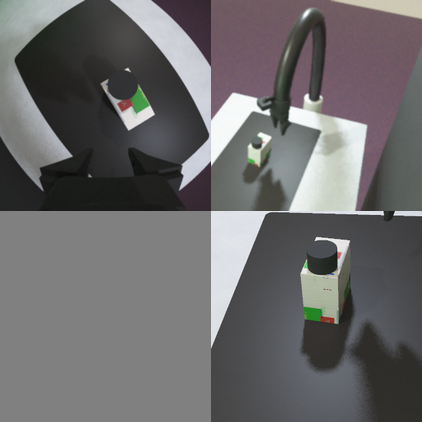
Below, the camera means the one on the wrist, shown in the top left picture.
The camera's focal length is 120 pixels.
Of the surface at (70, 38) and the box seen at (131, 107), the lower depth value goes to the box seen at (131, 107).
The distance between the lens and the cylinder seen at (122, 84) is 15.4 centimetres.
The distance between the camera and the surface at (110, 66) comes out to 26.5 centimetres.
